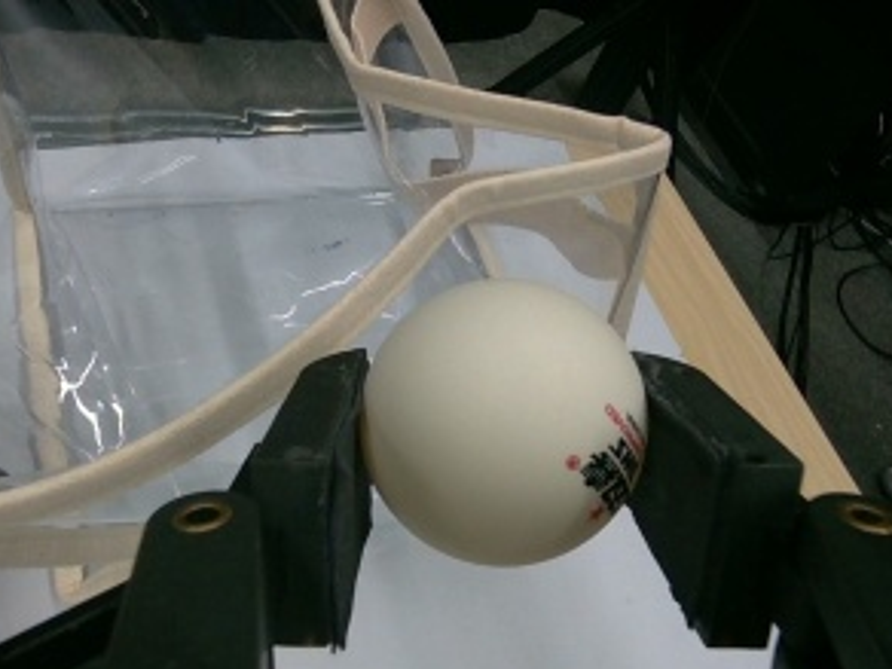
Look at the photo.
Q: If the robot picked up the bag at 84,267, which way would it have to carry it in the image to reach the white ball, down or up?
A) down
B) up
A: A
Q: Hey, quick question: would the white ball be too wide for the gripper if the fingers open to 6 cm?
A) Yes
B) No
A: B
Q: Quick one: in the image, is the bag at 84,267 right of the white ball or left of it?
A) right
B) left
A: B
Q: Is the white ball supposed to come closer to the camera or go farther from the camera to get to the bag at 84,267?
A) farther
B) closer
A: A
